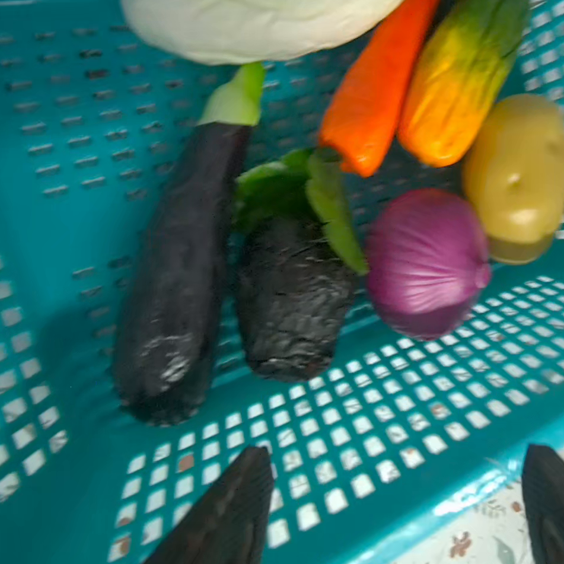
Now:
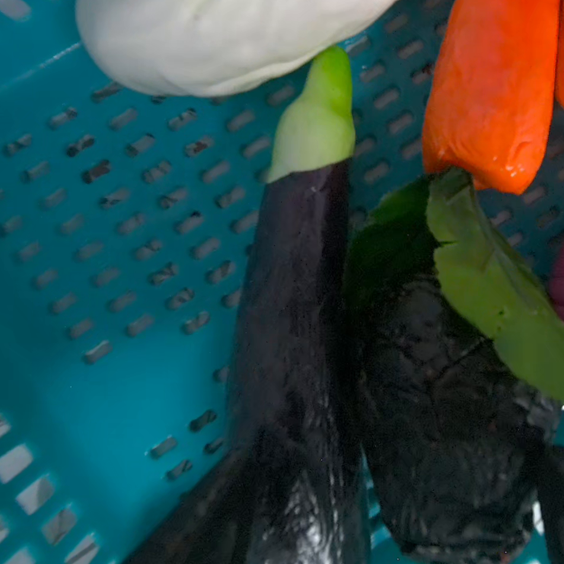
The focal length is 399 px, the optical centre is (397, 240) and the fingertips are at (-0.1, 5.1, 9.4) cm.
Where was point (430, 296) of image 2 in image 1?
[291, 222]
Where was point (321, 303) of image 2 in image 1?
[218, 199]
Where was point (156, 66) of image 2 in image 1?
[166, 27]
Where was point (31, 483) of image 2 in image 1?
out of view
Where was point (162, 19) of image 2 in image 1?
[180, 5]
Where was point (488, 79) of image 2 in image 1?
[359, 108]
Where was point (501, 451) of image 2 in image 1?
[315, 302]
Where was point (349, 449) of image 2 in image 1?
[218, 290]
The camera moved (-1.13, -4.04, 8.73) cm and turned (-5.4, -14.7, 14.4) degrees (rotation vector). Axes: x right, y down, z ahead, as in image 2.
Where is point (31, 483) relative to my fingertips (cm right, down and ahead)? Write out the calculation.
In image 1: out of view, so can't triangulate
Estimated depth ≈ 11.4 cm
Right of the camera ≈ -10.5 cm
Down from the camera ≈ 6.6 cm
From the fingertips = (right, down, depth) − fingertips = (-10.5, 6.6, 11.4) − (-0.1, 5.1, 9.4) = (-10.4, 1.5, 2.0) cm
Would the fingertips close on that exact spot? no
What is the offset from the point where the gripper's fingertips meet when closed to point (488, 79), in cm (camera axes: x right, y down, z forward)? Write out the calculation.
In image 1: (359, 108)
Lens distortion: small
With the camera's turn undone = (359, 108) rotated by (5.4, 14.7, -14.4) degrees = (424, 67)
Parallax in x = 424 − 488 = -64 px
Pixels from centre = 424 − 397 = 27 px
Depth = (focal length × move right − pixels from centre × move ahead) / parallax = (399 × (-1.13) − 27 × 8.73) / (-64) = (-450.87 − 235.71) / (-64) = -686.58 / (-64) = 10.7 cm
Right of the camera ≈ 2.5 cm
Down from the camera ≈ -4.0 cm
From the fingertips = (right, down, depth) − fingertips = (2.5, -4.0, 10.7) − (-0.1, 5.1, 9.4) = (2.6, -9.1, 1.3) cm
Would the fingertips close on that exact spot? no
